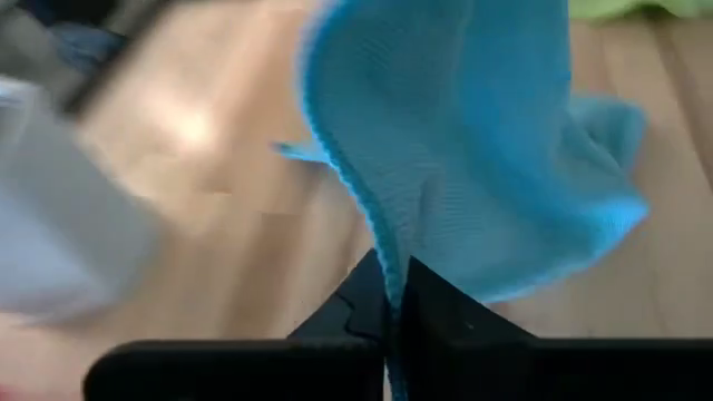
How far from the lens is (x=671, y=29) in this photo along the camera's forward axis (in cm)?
29.9

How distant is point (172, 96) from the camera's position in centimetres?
42.7

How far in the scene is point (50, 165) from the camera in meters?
0.22

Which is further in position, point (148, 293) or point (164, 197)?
point (164, 197)

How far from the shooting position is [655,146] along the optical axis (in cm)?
24.7

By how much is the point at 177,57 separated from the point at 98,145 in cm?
15.6

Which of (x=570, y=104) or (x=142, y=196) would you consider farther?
(x=142, y=196)

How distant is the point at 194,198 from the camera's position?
326mm

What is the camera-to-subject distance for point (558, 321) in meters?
0.20

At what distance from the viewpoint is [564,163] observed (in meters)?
0.24

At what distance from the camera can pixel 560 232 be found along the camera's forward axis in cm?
21.6

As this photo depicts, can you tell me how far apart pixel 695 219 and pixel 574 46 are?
0.593 feet

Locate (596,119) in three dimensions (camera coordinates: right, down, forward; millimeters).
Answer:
(173, -61, 261)

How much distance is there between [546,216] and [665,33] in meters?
0.22

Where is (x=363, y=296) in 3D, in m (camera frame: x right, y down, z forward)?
(0.001, 0.019, 0.073)

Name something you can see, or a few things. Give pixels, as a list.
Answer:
- cloth [468, 146]

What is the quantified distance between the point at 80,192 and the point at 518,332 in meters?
0.29

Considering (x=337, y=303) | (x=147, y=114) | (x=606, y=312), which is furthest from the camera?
(x=147, y=114)
